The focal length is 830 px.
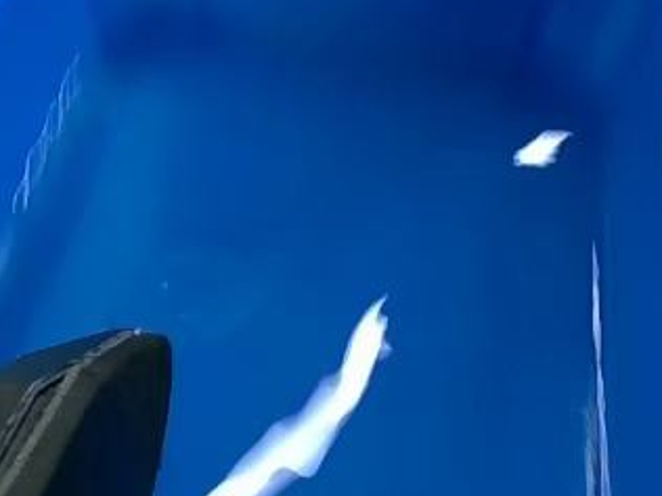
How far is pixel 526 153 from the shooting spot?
283mm

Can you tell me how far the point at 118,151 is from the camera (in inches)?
10.38

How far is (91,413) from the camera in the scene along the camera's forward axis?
7.1cm

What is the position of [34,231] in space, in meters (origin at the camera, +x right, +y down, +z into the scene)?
(-0.082, -0.004, 0.238)

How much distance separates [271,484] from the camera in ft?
0.664

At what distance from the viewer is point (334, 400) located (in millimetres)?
219

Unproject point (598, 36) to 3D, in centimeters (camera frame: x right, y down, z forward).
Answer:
(8.9, -7.1, 27.3)

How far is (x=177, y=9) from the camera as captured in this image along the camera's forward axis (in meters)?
0.289

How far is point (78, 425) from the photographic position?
0.224 ft

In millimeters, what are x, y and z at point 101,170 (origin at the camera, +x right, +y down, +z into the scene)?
(-69, -23, 258)

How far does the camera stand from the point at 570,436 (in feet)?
0.708

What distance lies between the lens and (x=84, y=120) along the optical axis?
26.6 cm
